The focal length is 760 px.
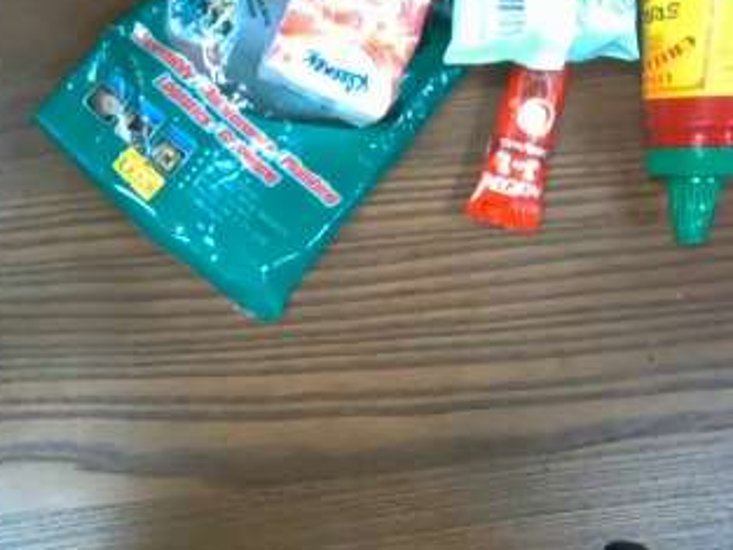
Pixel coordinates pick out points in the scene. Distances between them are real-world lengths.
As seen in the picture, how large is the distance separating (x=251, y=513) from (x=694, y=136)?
10.20 inches

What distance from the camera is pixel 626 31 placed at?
343 mm

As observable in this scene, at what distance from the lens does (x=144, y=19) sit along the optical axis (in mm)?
314

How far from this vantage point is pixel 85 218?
34.1 centimetres

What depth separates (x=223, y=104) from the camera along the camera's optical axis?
325mm

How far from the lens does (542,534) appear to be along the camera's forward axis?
0.391 metres

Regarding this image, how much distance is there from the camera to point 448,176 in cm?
37.2

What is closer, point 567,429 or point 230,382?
point 230,382

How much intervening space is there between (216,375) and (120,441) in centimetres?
5.7

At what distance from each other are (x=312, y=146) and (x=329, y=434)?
13.7 cm

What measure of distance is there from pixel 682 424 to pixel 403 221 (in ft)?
0.561

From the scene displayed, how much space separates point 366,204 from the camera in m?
0.365

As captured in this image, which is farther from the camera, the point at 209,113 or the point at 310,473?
the point at 310,473

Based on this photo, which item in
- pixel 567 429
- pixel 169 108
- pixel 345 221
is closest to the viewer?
pixel 169 108

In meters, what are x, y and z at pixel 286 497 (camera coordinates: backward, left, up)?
(-0.366, 0.039, -0.109)

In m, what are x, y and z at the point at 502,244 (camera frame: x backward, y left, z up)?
(-0.378, -0.062, 0.014)

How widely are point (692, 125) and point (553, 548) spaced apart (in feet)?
0.681

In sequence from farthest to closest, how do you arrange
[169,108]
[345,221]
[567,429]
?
1. [567,429]
2. [345,221]
3. [169,108]

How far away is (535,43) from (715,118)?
0.265ft

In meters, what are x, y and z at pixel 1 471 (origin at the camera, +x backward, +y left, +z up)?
(-0.340, 0.176, -0.095)

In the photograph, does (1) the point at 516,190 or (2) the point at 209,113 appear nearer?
(2) the point at 209,113

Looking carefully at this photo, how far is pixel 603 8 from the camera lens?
0.340 metres

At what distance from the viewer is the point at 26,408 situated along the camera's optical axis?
0.340 metres
